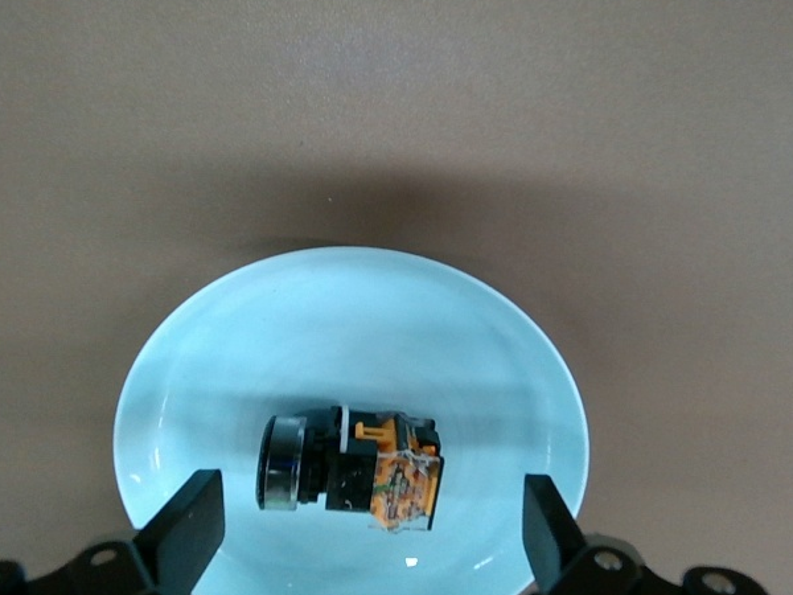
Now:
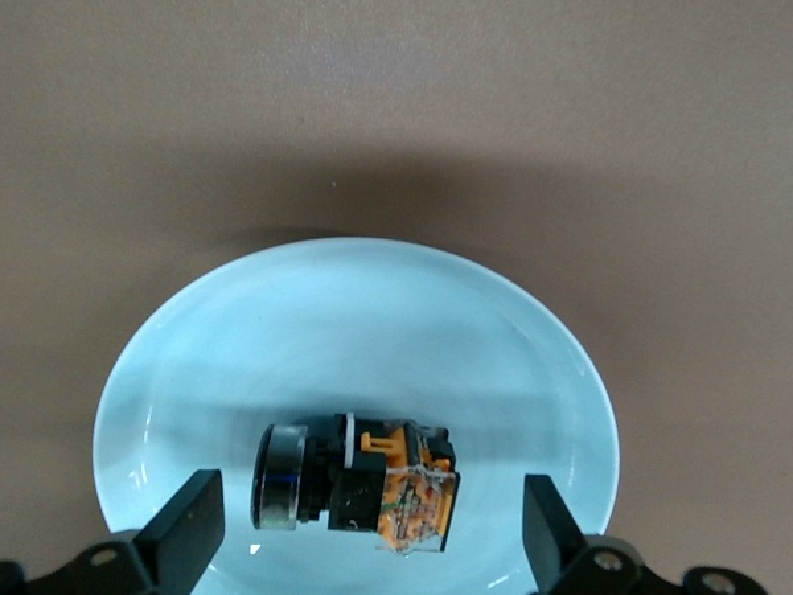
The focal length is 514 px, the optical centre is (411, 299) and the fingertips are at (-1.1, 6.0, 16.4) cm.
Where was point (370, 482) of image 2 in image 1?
[363, 465]
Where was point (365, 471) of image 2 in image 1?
[358, 455]
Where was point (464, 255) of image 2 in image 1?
[447, 263]
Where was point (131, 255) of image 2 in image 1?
[148, 264]
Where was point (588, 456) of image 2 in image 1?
[562, 442]
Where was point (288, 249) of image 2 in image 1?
[289, 257]
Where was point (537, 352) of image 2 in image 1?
[515, 350]
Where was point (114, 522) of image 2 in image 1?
[130, 506]
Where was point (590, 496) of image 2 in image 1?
[564, 479]
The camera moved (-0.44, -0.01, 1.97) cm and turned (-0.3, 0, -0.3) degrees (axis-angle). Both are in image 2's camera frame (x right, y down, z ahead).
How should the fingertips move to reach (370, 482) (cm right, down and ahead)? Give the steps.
Match in image 1: (363, 465)
Lens distortion: small
Without the rotation = (363, 465) rotated by (0.3, 0, 0.3) degrees = (362, 462)
Shift in y = 462 - 482 = -20 px
Pixels from centre = 462 - 299 = 163 px
Depth = (focal length * move down - pixels from centre * move ahead) / shift = (514 * (-0.01) - 163 * 1.97) / (-20) = (-5.14 - 321.11) / (-20) = -326.25 / (-20) = 16.3 cm
Right of the camera = (x - centre x) * depth / focal length = (370 - 411) * 16.3 / 514 = -1.3 cm
Down from the camera = (y - centre y) * depth / focal length = (482 - 299) * 16.3 / 514 = 5.8 cm
Offset = (right, down, depth) - fingertips = (-1.3, 5.8, 16.3) - (-1.1, 6.0, 16.4) = (-0.2, -0.2, -0.1) cm
Between the fingers? yes
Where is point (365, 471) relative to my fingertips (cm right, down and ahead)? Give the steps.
Match in image 1: (358, 455)
Lens distortion: small
Without the rotation = (358, 455) rotated by (0.3, 0, 0.3) degrees = (357, 452)
Shift in y = 452 - 471 = -19 px
Pixels from centre = 452 - 299 = 153 px
Depth = (focal length * move down - pixels from centre * move ahead) / shift = (514 * (-0.01) - 153 * 1.97) / (-19) = (-5.14 - 301.41) / (-19) = -306.55 / (-19) = 16.1 cm
Right of the camera = (x - centre x) * depth / focal length = (365 - 411) * 16.1 / 514 = -1.4 cm
Down from the camera = (y - centre y) * depth / focal length = (471 - 299) * 16.1 / 514 = 5.4 cm
Offset = (right, down, depth) - fingertips = (-1.4, 5.4, 16.1) - (-1.1, 6.0, 16.4) = (-0.3, -0.6, -0.3) cm
Between the fingers? yes
